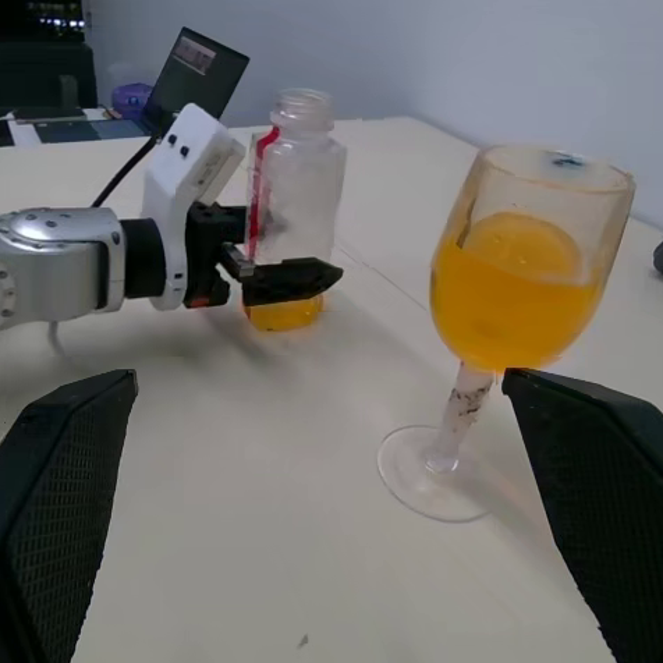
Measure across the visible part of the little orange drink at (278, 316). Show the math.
Actual span ~ 5.7 cm
Opposite edges: (250, 321), (322, 309)
Span in the image = sqrt((322 - 250)**2 + (321 - 309)**2) = 73 px
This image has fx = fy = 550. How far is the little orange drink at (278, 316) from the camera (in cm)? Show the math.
Depth = focal length * actual span / span in the image = 550 * 5.7 / 73 = 42.9 cm
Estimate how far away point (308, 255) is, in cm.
39.4
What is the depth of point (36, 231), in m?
0.294
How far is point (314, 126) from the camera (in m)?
0.344
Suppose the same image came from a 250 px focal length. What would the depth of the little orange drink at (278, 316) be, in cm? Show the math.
Depth = focal length * actual span / span in the image = 250 * 5.7 / 73 = 19.5 cm
